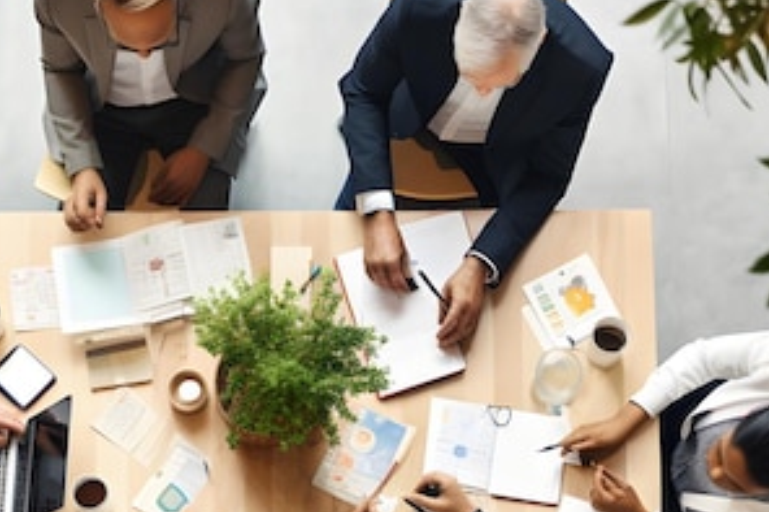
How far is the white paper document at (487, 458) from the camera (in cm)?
268.0
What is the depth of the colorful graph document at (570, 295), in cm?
276.6
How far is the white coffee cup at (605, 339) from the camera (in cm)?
267.6
